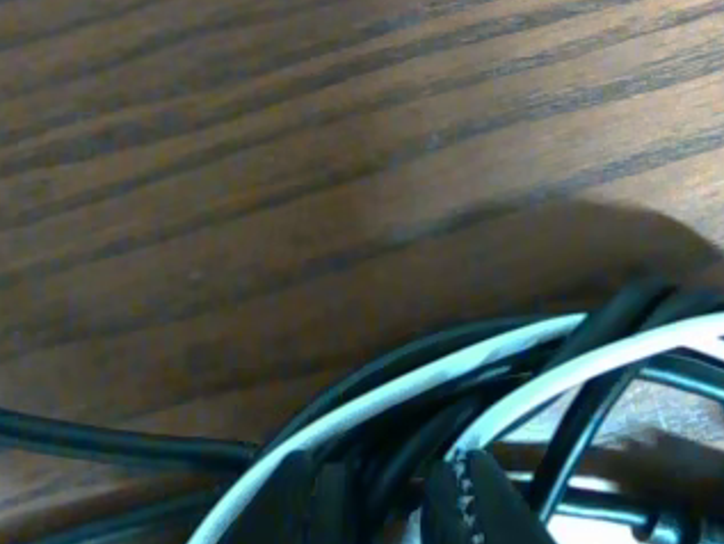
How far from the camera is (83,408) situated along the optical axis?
0.113 metres

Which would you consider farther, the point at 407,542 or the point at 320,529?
the point at 407,542

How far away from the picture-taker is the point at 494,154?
0.112 meters

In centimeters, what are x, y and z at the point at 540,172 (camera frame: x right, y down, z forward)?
(2.7, -1.5, 11.3)

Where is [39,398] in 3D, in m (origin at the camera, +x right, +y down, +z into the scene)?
(-0.048, 0.019, 0.113)

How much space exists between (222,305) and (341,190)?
25 mm

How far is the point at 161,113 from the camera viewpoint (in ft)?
0.356

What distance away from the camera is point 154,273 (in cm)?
11.1

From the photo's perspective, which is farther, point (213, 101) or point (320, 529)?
point (213, 101)

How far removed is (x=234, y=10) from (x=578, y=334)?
6.8 cm

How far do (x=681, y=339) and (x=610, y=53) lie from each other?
1.74 inches

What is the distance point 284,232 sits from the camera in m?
0.112

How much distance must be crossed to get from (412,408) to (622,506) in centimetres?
3.8

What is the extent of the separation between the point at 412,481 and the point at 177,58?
0.069 metres

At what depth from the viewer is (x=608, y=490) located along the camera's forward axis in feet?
0.383

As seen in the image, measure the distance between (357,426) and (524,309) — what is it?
32 mm

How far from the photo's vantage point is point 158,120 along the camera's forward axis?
109mm

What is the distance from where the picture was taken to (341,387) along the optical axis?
0.349ft

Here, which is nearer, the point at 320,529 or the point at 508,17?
the point at 320,529

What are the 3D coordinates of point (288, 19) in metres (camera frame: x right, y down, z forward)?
(-0.011, -0.037, 0.108)

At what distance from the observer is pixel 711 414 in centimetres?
11.6
